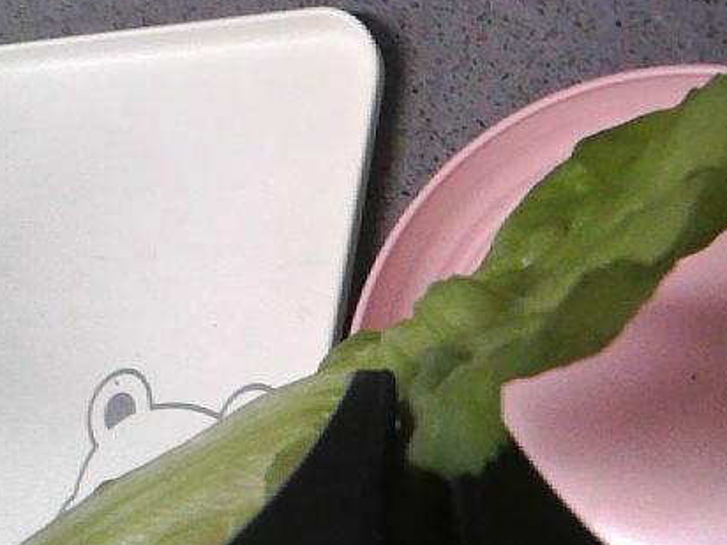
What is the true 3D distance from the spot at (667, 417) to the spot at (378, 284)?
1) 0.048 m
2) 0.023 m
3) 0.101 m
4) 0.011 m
3
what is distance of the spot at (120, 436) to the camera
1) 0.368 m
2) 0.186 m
1
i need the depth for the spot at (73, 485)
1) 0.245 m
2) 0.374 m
2
